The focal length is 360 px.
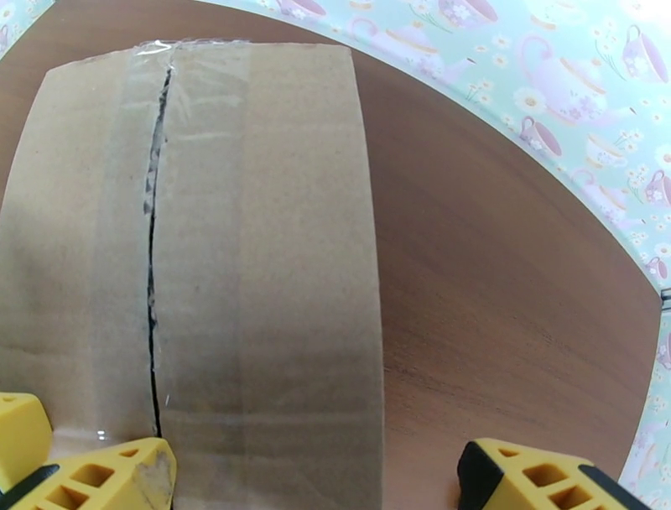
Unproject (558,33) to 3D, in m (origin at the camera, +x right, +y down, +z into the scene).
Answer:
(0.215, -0.225, 0.194)

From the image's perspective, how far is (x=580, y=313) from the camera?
30.0cm

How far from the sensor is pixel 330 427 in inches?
3.69

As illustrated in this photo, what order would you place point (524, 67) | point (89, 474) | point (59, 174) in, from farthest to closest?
point (524, 67)
point (59, 174)
point (89, 474)

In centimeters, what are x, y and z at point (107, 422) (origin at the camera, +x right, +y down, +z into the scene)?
(-6.3, 4.2, 8.2)

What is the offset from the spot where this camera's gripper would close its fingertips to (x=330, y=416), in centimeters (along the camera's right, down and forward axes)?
(0.0, -1.1, 0.4)

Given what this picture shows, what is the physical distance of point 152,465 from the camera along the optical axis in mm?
73

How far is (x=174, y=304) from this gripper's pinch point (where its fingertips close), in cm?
6.1

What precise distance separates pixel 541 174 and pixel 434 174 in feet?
0.48

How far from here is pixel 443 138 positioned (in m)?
0.30

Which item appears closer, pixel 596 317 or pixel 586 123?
pixel 586 123

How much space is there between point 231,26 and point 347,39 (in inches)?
5.08

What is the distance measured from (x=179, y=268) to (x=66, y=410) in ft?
0.20

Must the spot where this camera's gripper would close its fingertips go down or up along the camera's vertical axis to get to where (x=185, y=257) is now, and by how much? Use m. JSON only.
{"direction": "up", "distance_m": 0.055}

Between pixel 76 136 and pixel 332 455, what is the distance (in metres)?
0.14

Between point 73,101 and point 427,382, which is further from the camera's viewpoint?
point 427,382

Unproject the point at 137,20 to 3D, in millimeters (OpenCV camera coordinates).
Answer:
(-217, -304, 272)

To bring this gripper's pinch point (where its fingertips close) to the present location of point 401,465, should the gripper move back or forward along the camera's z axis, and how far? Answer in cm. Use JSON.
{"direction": "forward", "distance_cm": 15.7}

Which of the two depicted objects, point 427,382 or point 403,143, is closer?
point 427,382

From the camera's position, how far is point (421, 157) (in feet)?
0.95

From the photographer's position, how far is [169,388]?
0.09 m

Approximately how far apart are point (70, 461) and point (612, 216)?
569 millimetres

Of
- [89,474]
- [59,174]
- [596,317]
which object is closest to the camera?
[89,474]

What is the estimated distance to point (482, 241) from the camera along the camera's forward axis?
28.9 cm

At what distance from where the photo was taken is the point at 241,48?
10.4cm

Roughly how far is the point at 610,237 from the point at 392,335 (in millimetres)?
339

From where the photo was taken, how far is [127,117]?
9.6 cm
